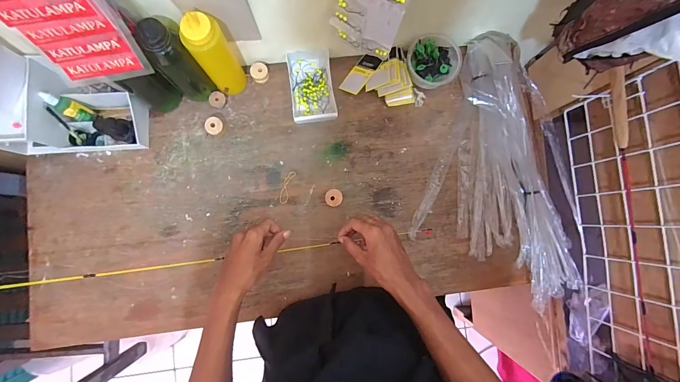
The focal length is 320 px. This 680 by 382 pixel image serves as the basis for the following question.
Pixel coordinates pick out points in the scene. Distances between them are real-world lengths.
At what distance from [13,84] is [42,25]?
220mm

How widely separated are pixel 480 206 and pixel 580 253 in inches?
9.21

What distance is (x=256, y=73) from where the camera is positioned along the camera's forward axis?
2.031ft

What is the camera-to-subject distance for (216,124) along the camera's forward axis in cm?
60.4

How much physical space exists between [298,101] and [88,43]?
0.328 meters

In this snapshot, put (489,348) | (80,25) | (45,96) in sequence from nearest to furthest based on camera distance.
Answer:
(80,25) → (45,96) → (489,348)

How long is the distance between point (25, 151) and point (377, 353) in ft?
2.367

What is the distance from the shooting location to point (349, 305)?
1.585ft

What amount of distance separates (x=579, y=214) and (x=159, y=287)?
82.9cm

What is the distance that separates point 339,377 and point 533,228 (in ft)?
1.506

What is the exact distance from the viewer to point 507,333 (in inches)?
35.85

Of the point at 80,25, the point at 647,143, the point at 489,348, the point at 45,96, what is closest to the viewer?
the point at 80,25

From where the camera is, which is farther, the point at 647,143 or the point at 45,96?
the point at 45,96

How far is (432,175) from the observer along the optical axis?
2.060 feet

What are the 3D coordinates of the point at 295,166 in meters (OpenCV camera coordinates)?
(-0.087, -0.049, 0.622)

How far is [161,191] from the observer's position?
0.608m

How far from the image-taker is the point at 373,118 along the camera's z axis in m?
0.638

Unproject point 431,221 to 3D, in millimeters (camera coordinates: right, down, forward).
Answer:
(178, 60, 618)

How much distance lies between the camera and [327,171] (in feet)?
2.052

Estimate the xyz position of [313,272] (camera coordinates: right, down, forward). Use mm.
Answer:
(-51, 154, 603)

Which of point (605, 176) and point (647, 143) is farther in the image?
point (605, 176)

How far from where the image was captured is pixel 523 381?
1.237 meters

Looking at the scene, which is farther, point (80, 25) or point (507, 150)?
point (507, 150)
